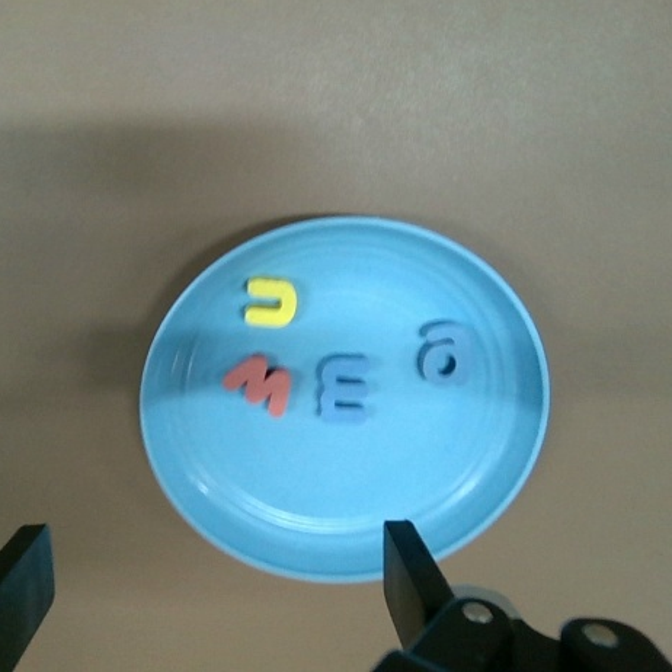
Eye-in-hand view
Can you confirm the jaws are lined up with the red letter to within 1 centimeter?

No

Is the blue plate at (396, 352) on the left or right of the gripper as seen in the photo?

Right, no doubt.

Where does the blue plate lie vertically with respect to the gripper's line of approach, according to the wrist camera in cm?

3.2 centimeters up.

Forward distance along the gripper's pointing direction, fingertips to the red letter in cm?

12.4 centimeters.

How far must the end effector move forward until its tips are level with the blue plate in cm?

Approximately 12.2 centimeters.

